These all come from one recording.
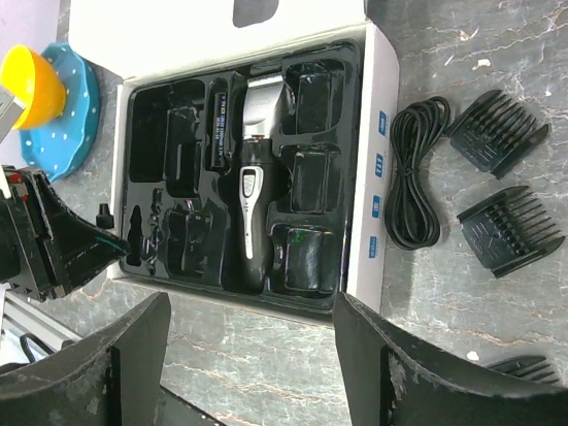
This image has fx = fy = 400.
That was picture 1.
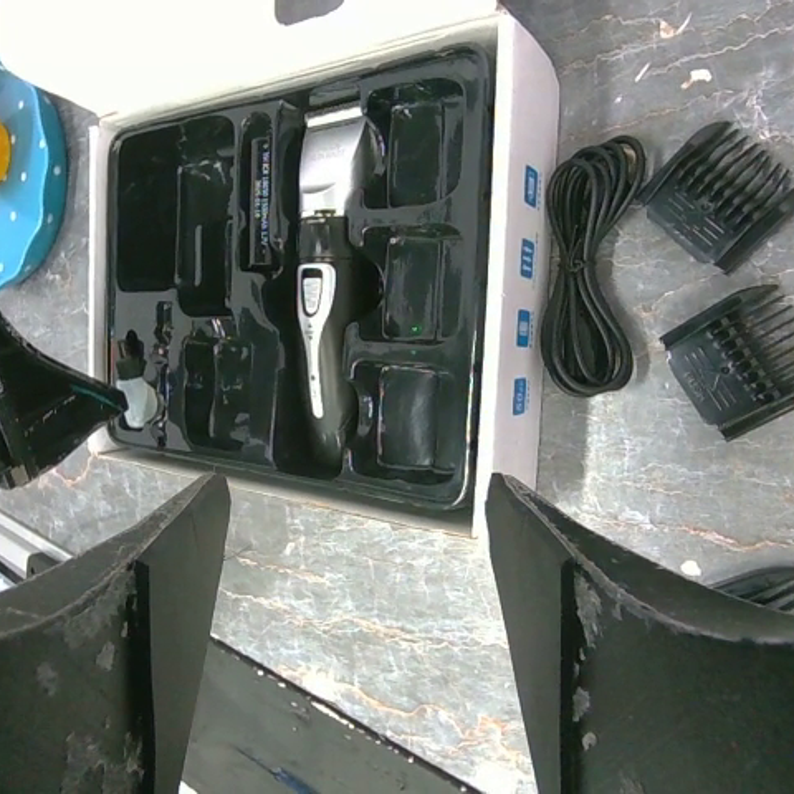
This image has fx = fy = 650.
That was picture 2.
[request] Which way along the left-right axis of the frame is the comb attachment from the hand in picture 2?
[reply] right
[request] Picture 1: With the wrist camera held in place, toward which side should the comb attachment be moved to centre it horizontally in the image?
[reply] left
